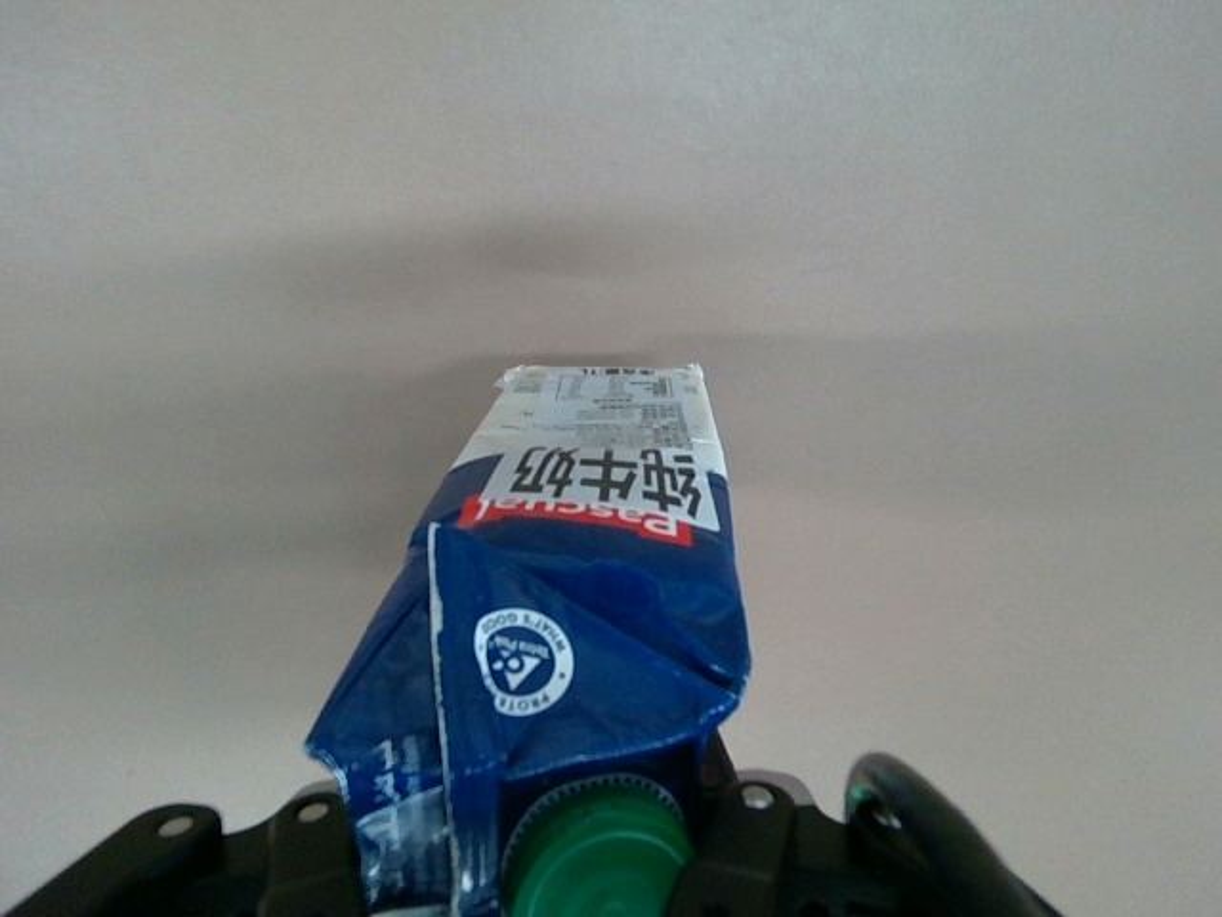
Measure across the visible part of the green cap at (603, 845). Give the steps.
Real span ~ 2.6 cm
Endpoints: (508, 845), (690, 845)
Apparent span = 690 - 508 = 182 px
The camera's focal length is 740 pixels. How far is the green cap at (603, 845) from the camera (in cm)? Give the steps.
Depth = focal length * real span / apparent span = 740 * 2.6 / 182 = 10.6 cm
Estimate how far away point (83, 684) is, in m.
0.43
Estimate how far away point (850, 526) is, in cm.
38.4
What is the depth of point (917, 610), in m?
0.40
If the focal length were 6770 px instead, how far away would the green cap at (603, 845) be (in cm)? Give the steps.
Depth = focal length * real span / apparent span = 6770 * 2.6 / 182 = 96.7 cm
